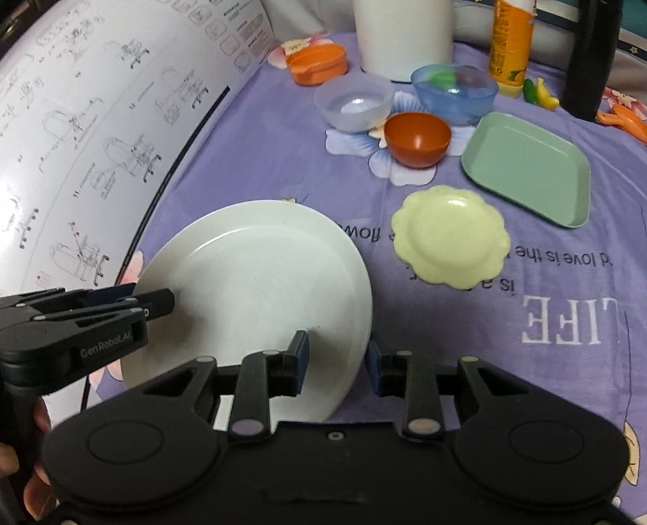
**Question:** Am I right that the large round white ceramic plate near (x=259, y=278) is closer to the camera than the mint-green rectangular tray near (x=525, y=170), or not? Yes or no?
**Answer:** yes

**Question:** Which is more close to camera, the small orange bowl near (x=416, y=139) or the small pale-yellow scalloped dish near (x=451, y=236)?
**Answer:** the small pale-yellow scalloped dish

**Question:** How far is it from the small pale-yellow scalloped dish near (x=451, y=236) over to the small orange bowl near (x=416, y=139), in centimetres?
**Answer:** about 11.7cm

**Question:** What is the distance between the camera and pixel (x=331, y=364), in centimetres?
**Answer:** about 15.4cm

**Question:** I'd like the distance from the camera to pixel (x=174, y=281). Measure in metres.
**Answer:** about 0.206m

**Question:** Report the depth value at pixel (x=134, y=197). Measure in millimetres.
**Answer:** about 330mm

